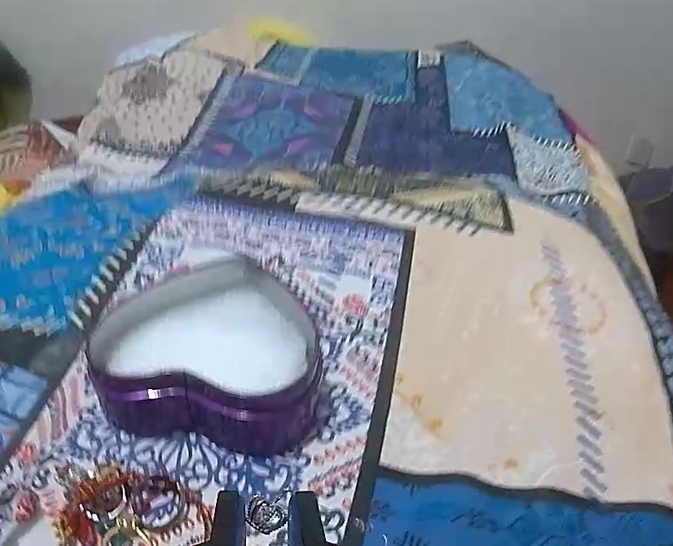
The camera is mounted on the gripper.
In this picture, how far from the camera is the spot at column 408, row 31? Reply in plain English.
It's about 1.379m away.
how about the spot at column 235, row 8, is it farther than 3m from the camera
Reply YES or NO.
NO
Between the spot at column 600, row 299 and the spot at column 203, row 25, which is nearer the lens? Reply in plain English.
The spot at column 600, row 299, it seems.
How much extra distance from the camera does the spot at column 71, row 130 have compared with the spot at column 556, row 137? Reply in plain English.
Approximately 0.320m.
